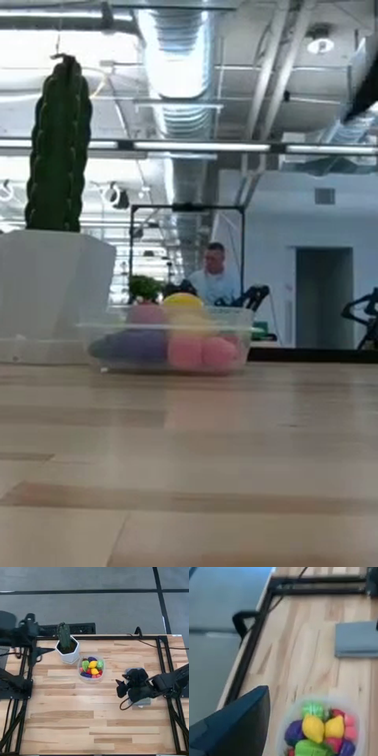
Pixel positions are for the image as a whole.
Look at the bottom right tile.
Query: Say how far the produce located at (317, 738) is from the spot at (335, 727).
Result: ~0.044 m
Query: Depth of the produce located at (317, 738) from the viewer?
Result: ~0.530 m
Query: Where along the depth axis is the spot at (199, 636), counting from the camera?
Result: ~2.122 m
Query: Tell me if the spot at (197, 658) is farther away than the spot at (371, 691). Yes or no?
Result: Yes
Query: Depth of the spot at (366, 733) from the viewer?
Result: ~0.571 m
